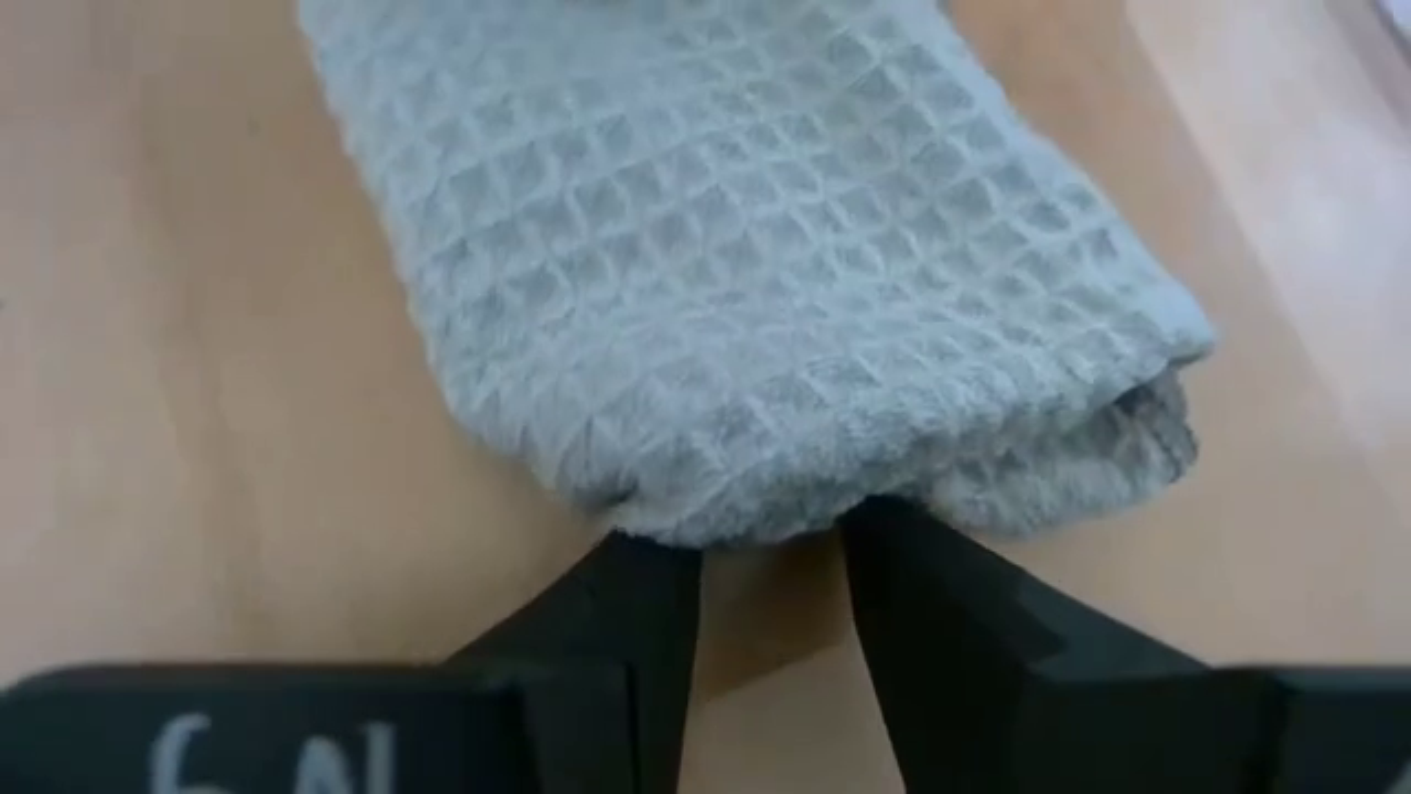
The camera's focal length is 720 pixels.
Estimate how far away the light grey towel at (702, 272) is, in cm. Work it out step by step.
True span: about 11.0 cm
Endpoints: (400, 272), (1162, 272)
Span in the image = 1162 - 400 = 762 px
Depth = focal length * true span / span in the image = 720 * 11.0 / 762 = 10.4 cm
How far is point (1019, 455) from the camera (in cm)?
9.9
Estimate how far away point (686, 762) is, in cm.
10.2
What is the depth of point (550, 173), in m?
0.102
